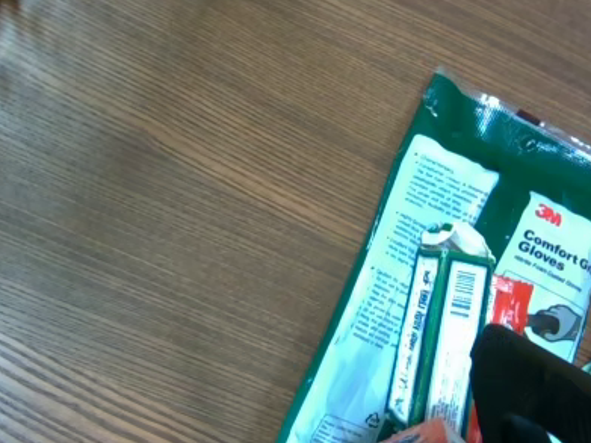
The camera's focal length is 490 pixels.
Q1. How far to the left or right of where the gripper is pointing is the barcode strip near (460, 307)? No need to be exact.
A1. 12 cm right

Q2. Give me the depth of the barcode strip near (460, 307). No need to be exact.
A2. 24 cm

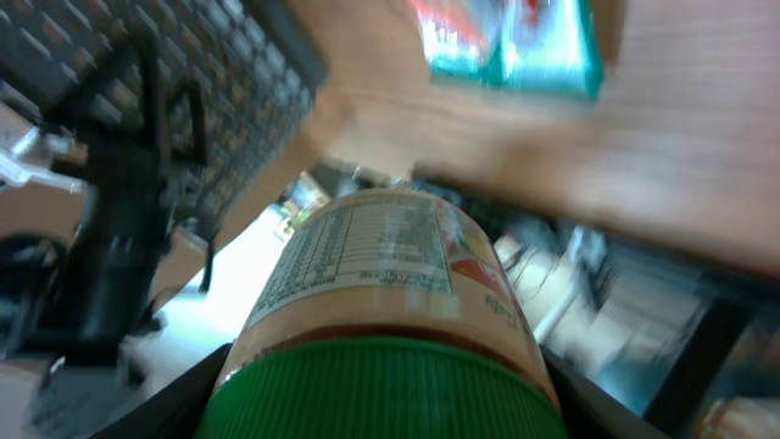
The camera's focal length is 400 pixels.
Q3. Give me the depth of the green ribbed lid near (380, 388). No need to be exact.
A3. 6 cm

